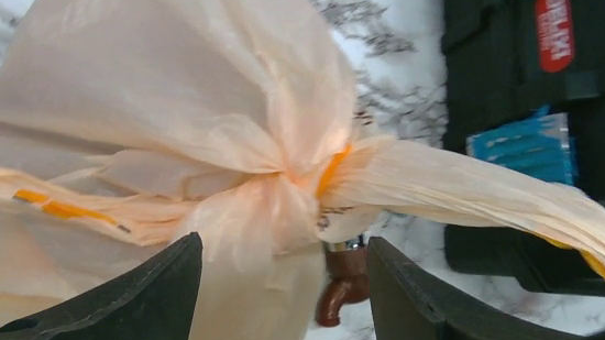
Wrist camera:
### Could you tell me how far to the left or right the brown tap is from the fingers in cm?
right by 4.3

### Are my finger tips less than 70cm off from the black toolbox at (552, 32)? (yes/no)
yes

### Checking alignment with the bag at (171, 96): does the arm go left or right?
left

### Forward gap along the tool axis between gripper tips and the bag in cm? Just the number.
7.6

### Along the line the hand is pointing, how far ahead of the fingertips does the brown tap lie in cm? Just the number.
10.4

